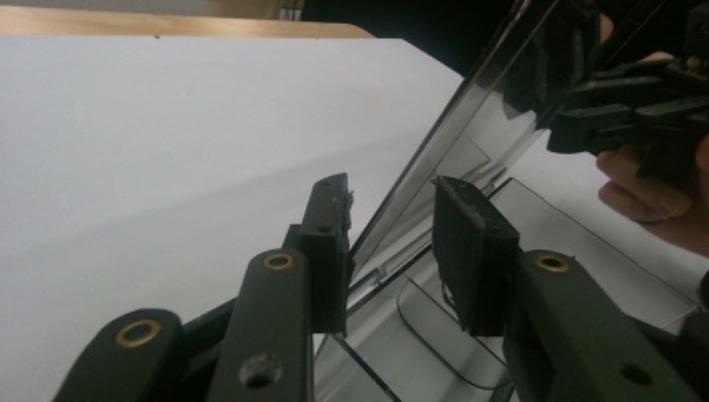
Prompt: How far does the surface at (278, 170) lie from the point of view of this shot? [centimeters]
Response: ~24.1 cm

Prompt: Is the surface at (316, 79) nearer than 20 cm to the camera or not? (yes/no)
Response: no

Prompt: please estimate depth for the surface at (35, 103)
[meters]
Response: ~0.213 m

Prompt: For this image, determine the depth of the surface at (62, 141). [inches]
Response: ~7.8 in

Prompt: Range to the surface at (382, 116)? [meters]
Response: ~0.356 m

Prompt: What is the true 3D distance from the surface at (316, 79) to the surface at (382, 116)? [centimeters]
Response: ~7.8 cm

